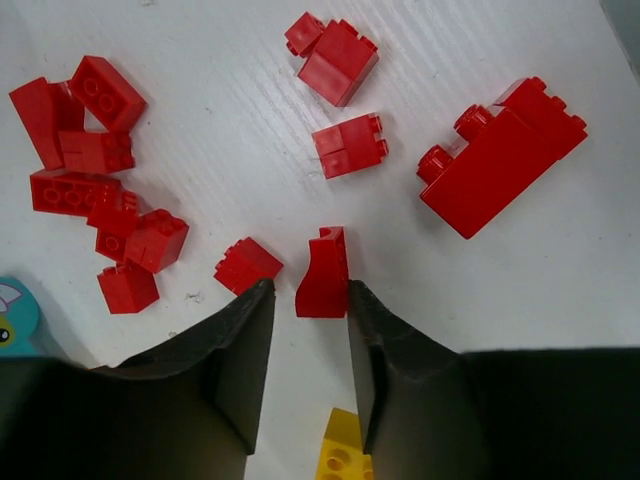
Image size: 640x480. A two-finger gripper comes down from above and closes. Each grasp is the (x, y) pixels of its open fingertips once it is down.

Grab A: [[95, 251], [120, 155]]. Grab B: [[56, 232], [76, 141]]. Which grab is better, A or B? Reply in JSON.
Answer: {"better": "A", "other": "misses"}

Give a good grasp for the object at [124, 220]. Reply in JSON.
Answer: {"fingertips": [[103, 254], [126, 162]]}

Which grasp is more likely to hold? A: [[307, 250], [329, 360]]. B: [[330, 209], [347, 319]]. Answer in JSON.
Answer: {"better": "B", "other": "finger_hits_object"}

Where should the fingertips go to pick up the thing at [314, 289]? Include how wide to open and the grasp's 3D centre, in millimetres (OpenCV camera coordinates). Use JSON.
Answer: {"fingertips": [[320, 204], [331, 324]], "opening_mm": 51, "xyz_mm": [1, 9, 154]}

